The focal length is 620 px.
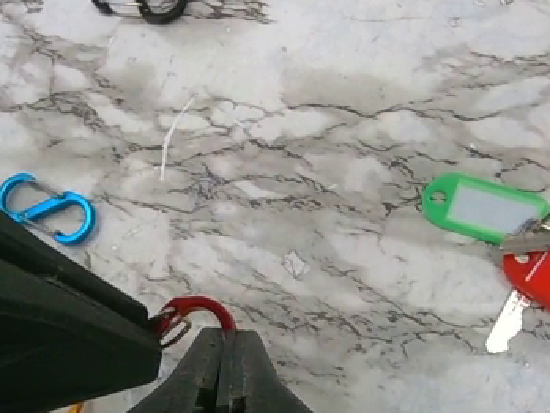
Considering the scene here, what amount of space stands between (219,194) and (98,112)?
0.249ft

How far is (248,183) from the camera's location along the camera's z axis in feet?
0.862

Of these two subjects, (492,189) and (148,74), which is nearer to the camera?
(492,189)

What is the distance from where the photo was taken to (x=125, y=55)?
0.986ft

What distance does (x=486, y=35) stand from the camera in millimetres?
266

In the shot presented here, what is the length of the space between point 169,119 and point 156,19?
0.052 metres

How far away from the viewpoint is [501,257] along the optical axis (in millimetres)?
230

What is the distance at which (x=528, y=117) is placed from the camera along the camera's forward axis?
0.817ft

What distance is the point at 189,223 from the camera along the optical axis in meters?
0.261

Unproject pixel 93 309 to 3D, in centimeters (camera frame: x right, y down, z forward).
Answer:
(-4.0, 2.3, 13.4)

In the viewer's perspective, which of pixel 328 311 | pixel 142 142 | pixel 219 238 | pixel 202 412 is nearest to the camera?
pixel 202 412

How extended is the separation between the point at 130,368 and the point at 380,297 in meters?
0.114

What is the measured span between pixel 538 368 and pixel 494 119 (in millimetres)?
98

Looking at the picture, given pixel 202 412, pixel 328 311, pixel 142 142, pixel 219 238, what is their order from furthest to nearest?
pixel 142 142 > pixel 219 238 > pixel 328 311 > pixel 202 412

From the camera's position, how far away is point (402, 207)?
24.6 cm

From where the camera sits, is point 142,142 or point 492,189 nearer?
point 492,189

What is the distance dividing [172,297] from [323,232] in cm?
6.7

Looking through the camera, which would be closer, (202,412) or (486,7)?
(202,412)

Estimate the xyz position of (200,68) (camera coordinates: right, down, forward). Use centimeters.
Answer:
(-3.4, -6.2, 28.9)

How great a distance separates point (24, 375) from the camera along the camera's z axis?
0.132m

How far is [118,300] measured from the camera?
0.148 m

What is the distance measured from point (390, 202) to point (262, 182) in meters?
0.053

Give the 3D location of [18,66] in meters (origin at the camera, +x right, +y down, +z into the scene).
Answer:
(-0.128, -0.069, 0.312)
